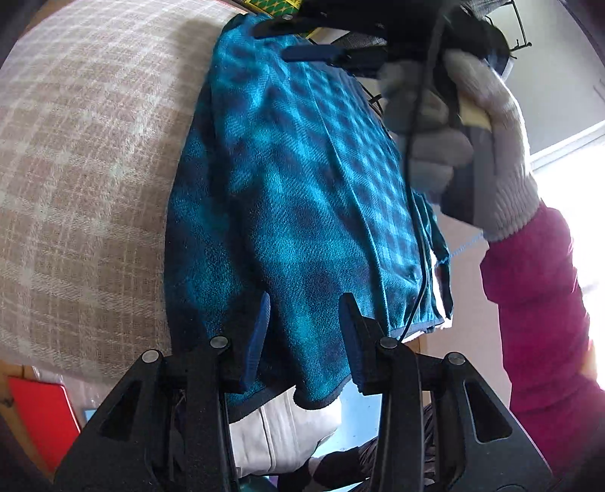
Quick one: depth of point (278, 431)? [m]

0.298 meters

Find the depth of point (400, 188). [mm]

485 millimeters

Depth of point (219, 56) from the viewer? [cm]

20.2 centimeters

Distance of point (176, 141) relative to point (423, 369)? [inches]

8.1 inches

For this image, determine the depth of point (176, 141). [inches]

6.0 inches

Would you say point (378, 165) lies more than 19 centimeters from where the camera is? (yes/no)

yes

